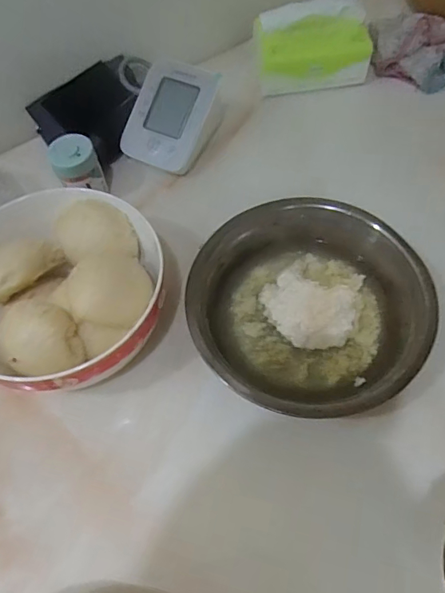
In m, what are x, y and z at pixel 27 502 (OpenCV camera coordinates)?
(-0.173, 0.182, 0.402)

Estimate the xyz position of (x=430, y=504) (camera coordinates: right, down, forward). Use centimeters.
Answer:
(17.5, 17.4, 38.2)

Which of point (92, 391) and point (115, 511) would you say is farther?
point (92, 391)

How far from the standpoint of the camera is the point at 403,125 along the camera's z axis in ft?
1.902

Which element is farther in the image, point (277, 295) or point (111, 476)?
point (277, 295)

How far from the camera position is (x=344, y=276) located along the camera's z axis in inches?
19.01

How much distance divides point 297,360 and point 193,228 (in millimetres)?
212

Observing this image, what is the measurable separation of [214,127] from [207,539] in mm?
480

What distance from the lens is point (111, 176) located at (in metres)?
0.589

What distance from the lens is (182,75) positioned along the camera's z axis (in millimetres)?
558

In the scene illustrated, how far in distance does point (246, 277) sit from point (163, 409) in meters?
0.160

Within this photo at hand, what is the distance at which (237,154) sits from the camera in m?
0.598

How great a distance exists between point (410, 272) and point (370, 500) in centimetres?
20.7

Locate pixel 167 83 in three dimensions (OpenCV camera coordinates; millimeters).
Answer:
(-68, -264, 565)

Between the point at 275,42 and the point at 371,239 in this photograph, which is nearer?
the point at 371,239

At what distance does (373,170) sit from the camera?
563 millimetres

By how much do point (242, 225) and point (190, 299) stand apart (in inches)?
3.96

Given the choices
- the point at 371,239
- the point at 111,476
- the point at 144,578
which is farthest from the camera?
the point at 371,239

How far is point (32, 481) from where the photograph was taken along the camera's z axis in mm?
410

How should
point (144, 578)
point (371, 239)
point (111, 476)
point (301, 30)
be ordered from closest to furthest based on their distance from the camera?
point (144, 578) → point (111, 476) → point (371, 239) → point (301, 30)

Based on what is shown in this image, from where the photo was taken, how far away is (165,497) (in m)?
0.400

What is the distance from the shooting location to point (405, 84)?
0.624 m

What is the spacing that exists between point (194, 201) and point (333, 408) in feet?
1.025
